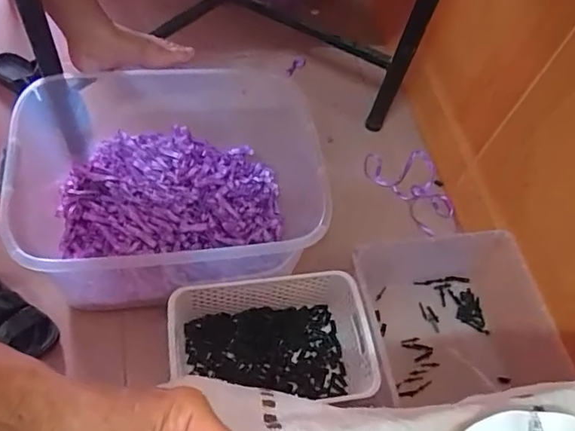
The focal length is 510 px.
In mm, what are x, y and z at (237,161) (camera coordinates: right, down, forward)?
(-98, -105, 982)

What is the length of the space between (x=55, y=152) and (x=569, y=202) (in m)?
0.89

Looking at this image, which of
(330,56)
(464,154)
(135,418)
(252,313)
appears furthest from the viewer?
(330,56)

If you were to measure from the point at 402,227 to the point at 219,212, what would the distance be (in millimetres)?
394

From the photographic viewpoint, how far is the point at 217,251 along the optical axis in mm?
692

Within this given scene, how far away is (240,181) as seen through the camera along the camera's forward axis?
3.166 ft

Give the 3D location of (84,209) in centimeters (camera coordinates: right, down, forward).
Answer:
(-35.8, -1.1, 88.0)

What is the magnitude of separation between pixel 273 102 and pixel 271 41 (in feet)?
0.49

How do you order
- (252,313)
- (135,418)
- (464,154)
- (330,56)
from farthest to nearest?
(330,56)
(464,154)
(252,313)
(135,418)

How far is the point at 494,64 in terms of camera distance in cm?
96.4

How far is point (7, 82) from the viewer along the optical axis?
105.8cm

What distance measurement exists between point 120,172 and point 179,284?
0.23m

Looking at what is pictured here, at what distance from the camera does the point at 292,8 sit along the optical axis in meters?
1.34

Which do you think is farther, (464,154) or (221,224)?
(464,154)

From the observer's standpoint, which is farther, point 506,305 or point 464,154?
point 464,154

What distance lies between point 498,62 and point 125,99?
0.71 meters

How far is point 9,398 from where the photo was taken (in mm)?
281

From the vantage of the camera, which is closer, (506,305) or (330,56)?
(506,305)

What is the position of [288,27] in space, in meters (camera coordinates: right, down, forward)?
(0.001, -0.403, 1.088)

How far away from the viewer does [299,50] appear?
1158 mm

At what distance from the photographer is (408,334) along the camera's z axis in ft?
3.04

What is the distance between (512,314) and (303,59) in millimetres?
706

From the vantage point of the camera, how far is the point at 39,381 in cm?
28.1
